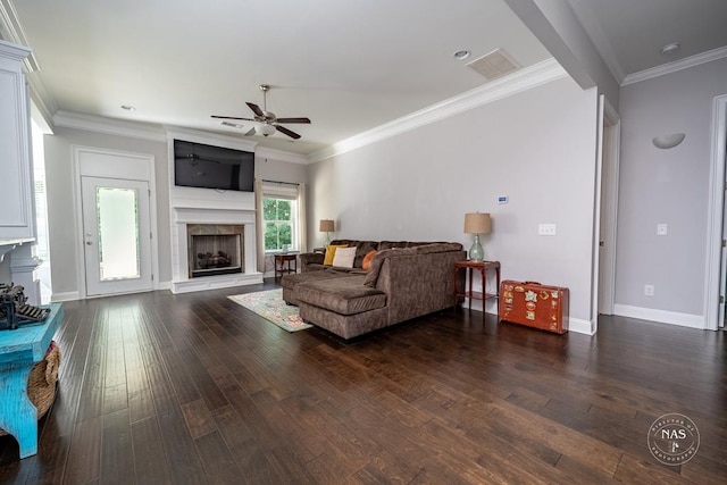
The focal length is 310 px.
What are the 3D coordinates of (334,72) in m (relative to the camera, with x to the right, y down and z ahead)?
(-0.33, -1.92, 3.45)

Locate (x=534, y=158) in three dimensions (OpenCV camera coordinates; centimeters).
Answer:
(199, -98, 355)

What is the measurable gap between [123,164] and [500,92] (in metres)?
5.98

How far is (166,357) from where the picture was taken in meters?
2.67

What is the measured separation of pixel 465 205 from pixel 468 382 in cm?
265

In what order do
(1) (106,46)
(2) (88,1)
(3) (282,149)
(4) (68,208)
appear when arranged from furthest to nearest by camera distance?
(3) (282,149) > (4) (68,208) > (1) (106,46) > (2) (88,1)

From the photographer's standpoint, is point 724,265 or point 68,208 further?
point 68,208

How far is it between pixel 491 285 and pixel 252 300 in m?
3.46

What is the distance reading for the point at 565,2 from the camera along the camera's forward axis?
237 cm

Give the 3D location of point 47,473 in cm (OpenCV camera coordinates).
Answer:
(-146, 106, 141)

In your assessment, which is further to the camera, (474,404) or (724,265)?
(724,265)

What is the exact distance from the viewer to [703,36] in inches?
112

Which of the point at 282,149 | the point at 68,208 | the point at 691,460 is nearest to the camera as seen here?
the point at 691,460

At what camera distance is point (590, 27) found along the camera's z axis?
8.91ft

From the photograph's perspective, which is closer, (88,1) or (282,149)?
(88,1)

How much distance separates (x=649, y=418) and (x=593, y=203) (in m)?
2.09

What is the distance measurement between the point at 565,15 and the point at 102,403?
429 centimetres

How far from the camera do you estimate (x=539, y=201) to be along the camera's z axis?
11.6 ft

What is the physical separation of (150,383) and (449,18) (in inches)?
146

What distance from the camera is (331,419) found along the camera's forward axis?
179 cm

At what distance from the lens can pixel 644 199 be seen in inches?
141

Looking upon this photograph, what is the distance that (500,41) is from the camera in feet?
9.45

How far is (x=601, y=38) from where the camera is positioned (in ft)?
9.46
